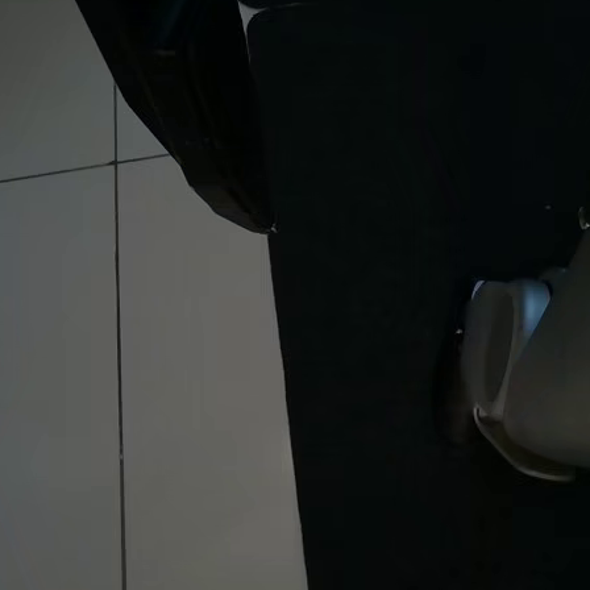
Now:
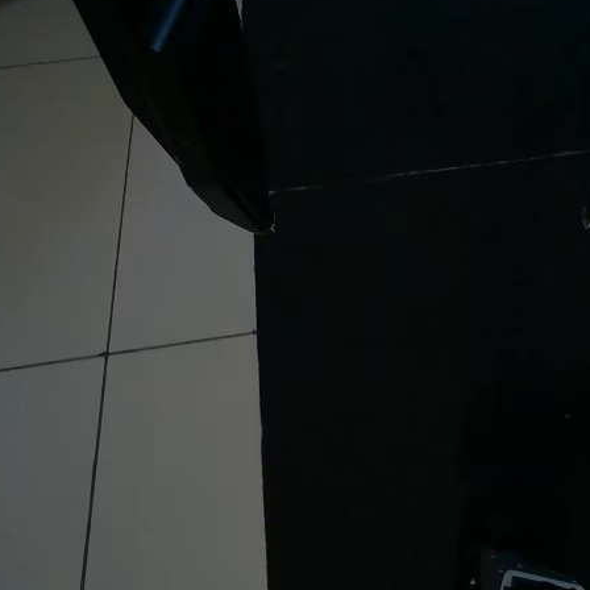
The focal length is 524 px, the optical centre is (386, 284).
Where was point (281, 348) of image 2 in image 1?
[276, 152]
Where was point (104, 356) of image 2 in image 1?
[113, 164]
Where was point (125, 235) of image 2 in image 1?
hidden
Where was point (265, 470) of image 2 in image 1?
[265, 254]
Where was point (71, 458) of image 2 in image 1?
[90, 249]
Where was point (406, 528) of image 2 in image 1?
[390, 297]
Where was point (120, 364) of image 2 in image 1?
[127, 169]
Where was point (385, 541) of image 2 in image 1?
[372, 307]
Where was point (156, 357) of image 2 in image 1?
[160, 162]
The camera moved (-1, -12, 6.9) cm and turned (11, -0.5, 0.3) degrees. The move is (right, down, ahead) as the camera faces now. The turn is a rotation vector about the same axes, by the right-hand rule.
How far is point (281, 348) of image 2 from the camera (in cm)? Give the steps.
Same point in image 1: (276, 152)
Lens distortion: small
Corrected for the turn = (276, 152) rotated by (-11, 0.5, -0.3) degrees = (283, 256)
Shift in y = 256 − 348 = -92 px
Pixels from centre = 256 − 284 = -28 px
Depth = (focal length × move down − pixels from centre × move ahead) ÷ shift = (524 × (-12) − (-28) × 6.9) ÷ (-92) = (-6288 − (-193.2)) ÷ (-92) = -6094.8 ÷ (-92) = 66.2 cm
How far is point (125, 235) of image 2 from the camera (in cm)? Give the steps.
Same point in image 1: hidden, so can't triangulate
Estimated depth ≈ 76.9 cm
